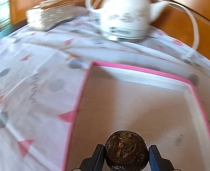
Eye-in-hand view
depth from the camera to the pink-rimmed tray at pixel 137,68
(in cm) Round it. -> About 21 centimeters.
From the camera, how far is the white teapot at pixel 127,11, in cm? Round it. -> Approximately 29 centimeters.
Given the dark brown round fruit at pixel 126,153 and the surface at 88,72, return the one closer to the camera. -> the dark brown round fruit at pixel 126,153
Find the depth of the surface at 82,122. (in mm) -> 154 millimeters or so.
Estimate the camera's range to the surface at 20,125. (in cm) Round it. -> It's about 14 centimeters away.
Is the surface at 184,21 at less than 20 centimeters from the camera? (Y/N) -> N
